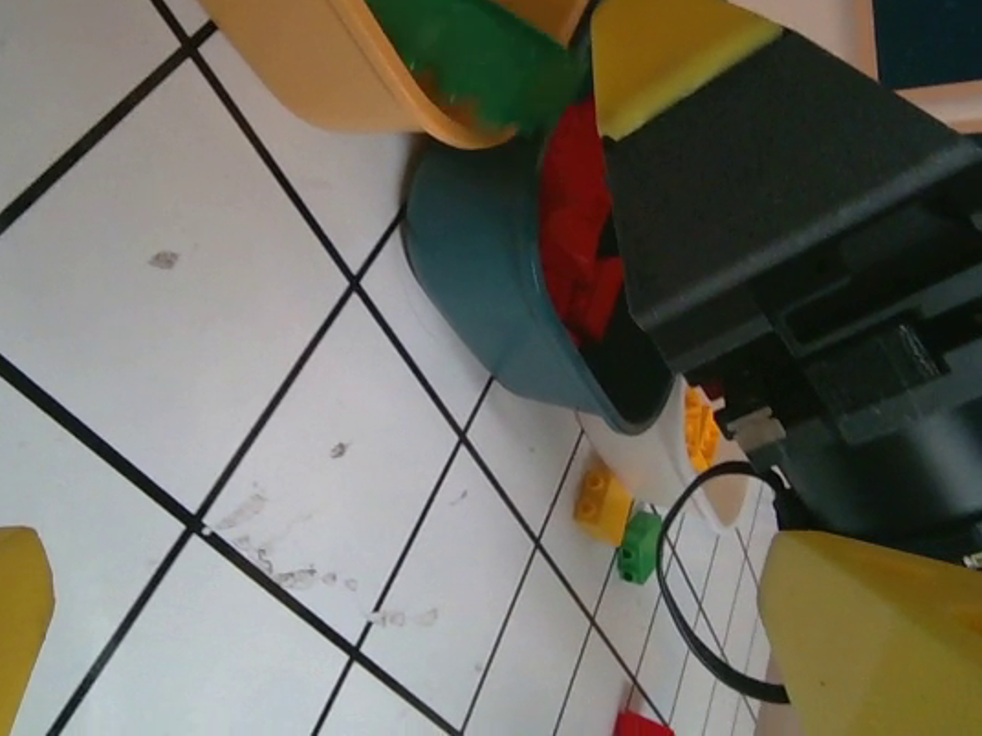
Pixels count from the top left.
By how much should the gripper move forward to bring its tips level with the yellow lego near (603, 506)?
24.8 cm

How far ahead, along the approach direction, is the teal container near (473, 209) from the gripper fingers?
17.0 cm

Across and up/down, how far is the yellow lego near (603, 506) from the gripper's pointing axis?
right 11.6 cm, then down 21.5 cm

